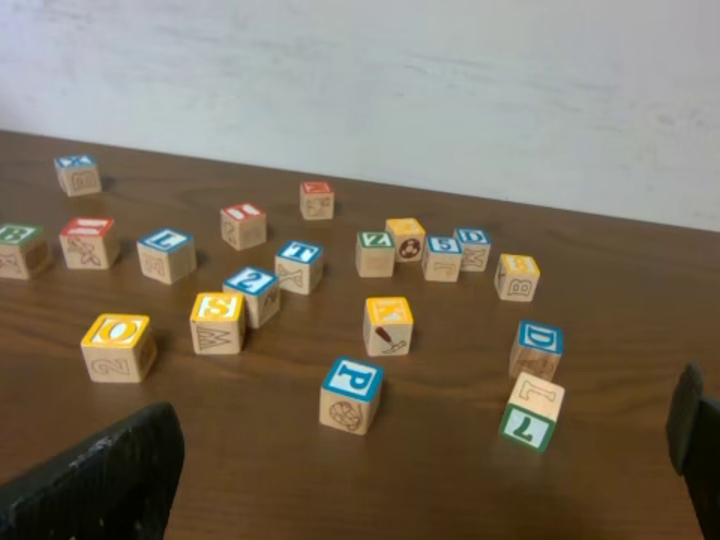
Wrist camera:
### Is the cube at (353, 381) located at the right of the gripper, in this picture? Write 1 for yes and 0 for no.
0

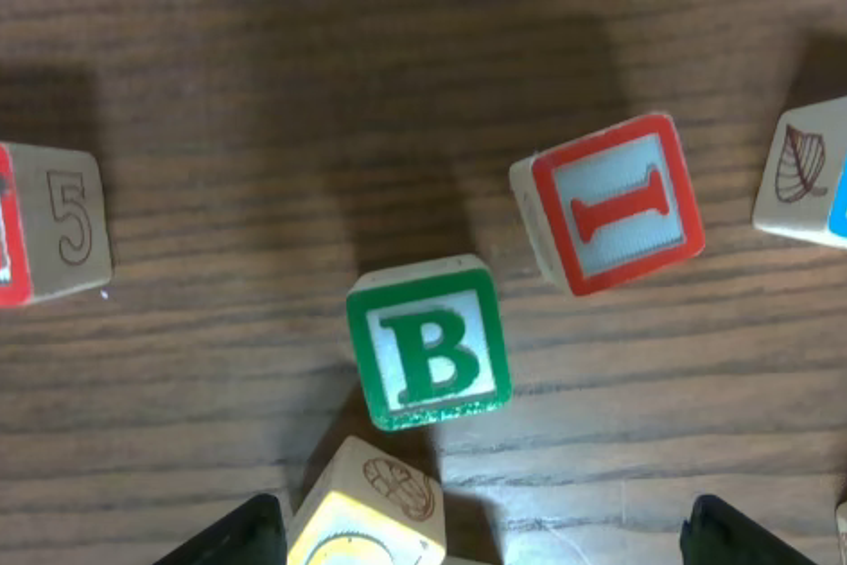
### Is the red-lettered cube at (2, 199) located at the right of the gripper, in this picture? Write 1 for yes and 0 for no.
0

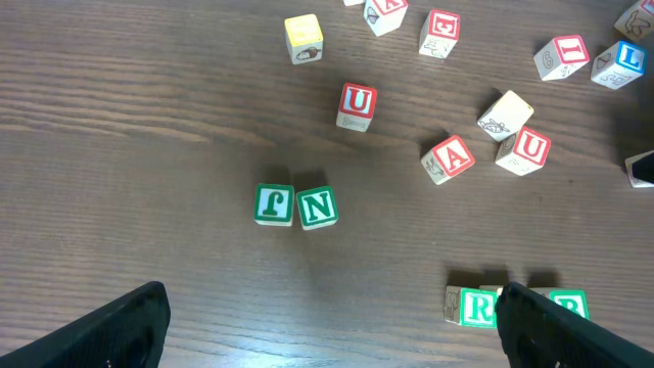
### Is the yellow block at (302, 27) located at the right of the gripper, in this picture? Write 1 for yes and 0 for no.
0

